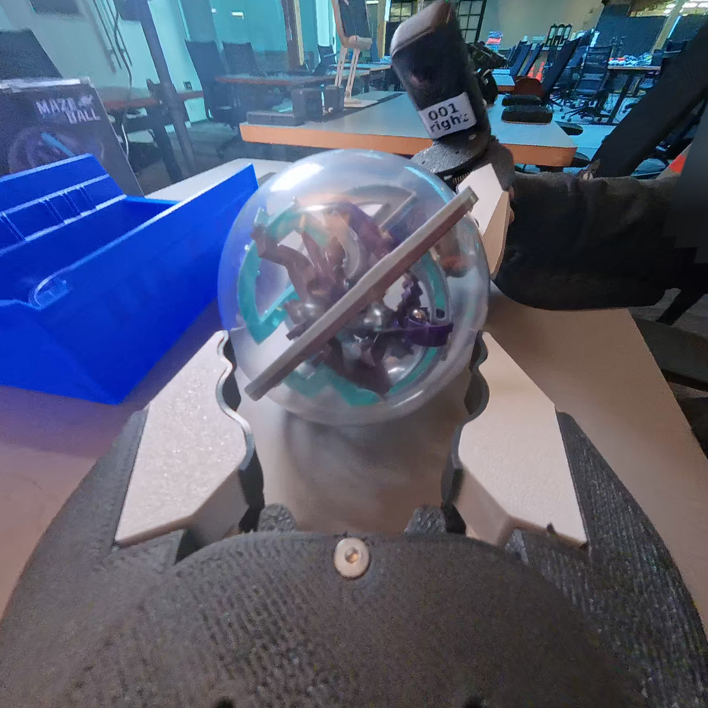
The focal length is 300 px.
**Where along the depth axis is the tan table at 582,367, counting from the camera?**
~10.0 inches

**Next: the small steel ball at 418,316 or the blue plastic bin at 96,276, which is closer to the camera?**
The small steel ball

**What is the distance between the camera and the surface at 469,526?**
~2.8 inches

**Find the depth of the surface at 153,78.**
~165.3 inches

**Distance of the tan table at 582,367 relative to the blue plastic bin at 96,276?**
~14.5 inches

